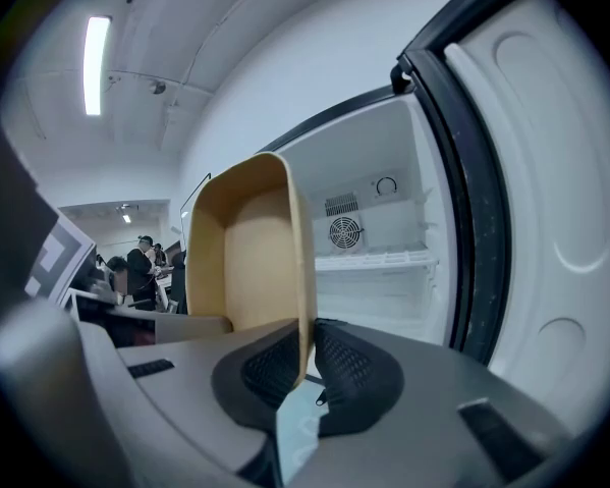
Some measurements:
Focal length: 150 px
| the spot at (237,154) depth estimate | 1.077 meters |
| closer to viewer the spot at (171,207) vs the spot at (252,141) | The spot at (252,141) |
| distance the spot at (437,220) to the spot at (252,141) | 1.218 meters |
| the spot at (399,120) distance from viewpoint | 0.141 meters |
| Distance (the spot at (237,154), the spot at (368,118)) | 1.247 meters |
